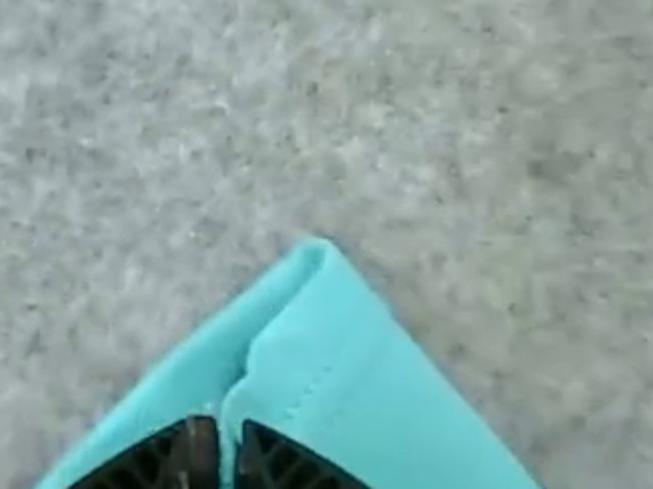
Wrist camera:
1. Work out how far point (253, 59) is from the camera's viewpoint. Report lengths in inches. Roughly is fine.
5 inches
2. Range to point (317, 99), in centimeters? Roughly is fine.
14 centimeters
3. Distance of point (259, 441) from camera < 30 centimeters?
yes
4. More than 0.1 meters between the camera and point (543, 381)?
yes
